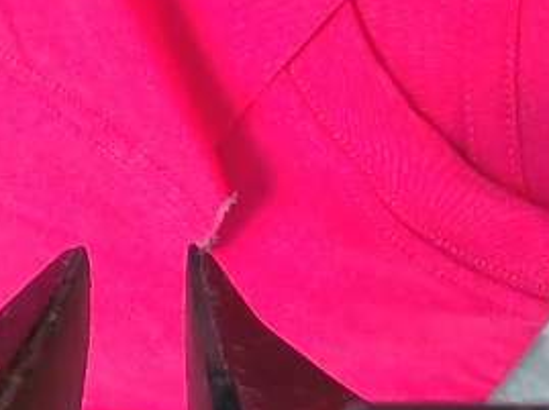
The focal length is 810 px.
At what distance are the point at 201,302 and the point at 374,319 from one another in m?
0.11

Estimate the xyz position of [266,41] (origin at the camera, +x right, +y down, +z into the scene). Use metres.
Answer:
(-0.002, -0.040, 0.197)

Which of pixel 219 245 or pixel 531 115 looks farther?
pixel 219 245

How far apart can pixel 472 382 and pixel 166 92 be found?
0.366 ft

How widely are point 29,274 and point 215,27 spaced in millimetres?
109

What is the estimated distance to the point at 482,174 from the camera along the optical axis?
19.6 cm

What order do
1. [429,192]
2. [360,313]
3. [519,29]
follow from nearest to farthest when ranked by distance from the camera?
[519,29] < [429,192] < [360,313]

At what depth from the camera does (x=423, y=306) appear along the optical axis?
217 mm

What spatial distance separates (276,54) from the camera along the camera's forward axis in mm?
198

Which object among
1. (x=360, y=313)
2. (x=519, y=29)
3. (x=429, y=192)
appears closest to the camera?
(x=519, y=29)

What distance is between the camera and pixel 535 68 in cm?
18.3

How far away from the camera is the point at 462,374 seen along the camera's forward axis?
22.3 cm

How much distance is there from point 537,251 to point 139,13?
0.370 feet

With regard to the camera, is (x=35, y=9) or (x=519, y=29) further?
(x=35, y=9)

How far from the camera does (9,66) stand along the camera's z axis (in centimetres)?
22.2

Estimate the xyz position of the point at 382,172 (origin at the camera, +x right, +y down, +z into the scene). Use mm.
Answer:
(26, -8, 203)

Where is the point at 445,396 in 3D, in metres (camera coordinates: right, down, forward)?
(0.046, 0.052, 0.229)

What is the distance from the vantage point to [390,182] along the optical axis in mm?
203

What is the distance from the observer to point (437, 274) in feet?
0.69

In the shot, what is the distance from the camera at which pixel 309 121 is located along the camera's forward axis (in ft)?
0.67

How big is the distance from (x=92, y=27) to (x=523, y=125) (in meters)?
0.11

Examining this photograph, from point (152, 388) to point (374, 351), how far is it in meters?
0.07
